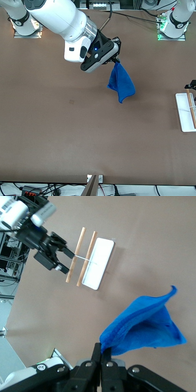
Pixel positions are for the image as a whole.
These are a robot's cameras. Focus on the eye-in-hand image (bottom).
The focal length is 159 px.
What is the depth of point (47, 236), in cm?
47.3
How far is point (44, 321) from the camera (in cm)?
95.6
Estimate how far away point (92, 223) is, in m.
0.82
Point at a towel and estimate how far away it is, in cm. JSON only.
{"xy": [146, 327], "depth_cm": 19.2}
